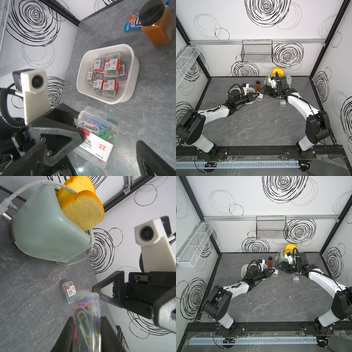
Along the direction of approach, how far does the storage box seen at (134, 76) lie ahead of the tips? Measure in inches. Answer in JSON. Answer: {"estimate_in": 7.6}
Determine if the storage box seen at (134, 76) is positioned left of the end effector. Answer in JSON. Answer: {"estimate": false}
